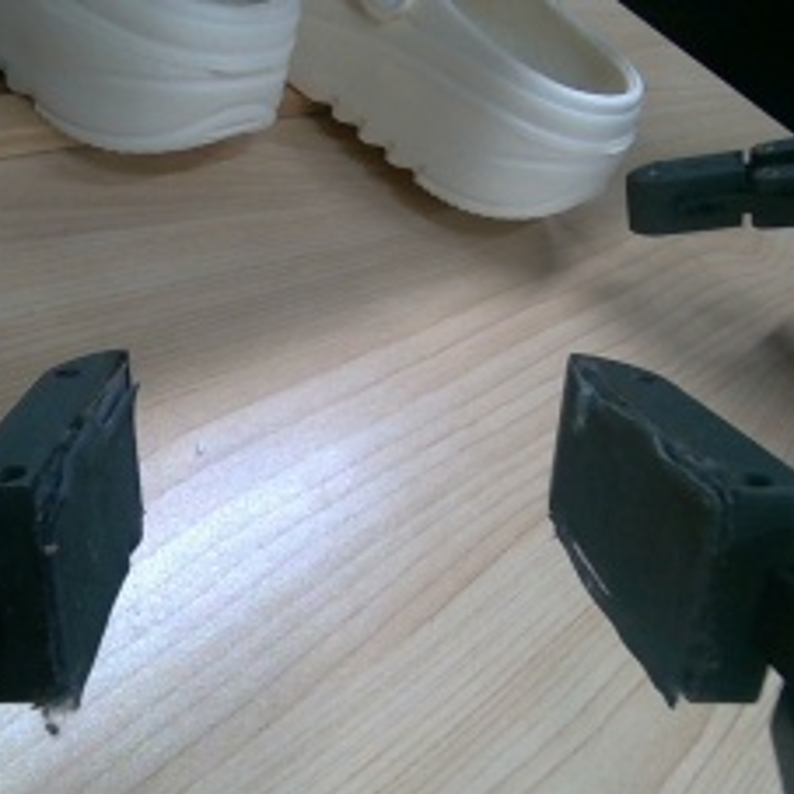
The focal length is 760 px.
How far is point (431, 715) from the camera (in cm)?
17.7
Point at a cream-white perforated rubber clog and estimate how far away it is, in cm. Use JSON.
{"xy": [477, 85], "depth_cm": 26.0}
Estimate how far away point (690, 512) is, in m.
0.078
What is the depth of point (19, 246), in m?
0.224
